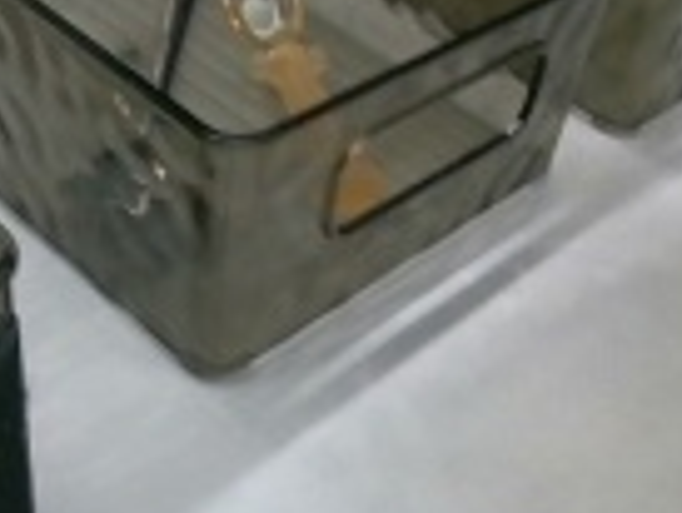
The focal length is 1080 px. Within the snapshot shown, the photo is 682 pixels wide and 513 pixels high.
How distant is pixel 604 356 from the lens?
0.974 feet

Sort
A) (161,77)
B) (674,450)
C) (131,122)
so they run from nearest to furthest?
(131,122)
(674,450)
(161,77)

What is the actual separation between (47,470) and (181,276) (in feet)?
0.178

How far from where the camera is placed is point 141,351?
0.276m

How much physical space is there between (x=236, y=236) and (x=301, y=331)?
0.056 meters

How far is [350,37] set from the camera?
39.7cm

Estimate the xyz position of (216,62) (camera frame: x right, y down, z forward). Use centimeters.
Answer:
(-4.3, -6.6, 37.3)

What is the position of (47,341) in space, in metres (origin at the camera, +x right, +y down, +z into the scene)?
(-0.075, 0.022, 0.276)

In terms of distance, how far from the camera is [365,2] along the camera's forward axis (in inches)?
15.28

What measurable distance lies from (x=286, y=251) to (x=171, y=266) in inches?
1.08

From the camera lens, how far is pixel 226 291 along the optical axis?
0.819 feet

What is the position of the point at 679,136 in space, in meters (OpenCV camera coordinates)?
(0.118, -0.042, 0.381)

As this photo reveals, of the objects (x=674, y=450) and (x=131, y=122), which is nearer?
(x=131, y=122)

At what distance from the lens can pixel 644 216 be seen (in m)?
0.345

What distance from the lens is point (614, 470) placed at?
0.267 m

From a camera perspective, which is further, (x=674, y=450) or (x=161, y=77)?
(x=161, y=77)

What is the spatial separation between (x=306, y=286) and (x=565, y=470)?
0.259 feet

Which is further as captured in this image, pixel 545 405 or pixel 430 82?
pixel 545 405

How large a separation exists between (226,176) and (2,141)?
0.097 m

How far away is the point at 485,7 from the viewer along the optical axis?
34.7cm

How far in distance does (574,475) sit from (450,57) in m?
0.106

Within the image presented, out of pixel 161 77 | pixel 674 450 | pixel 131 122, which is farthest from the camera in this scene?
pixel 161 77

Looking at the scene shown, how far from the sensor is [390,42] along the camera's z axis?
387 mm
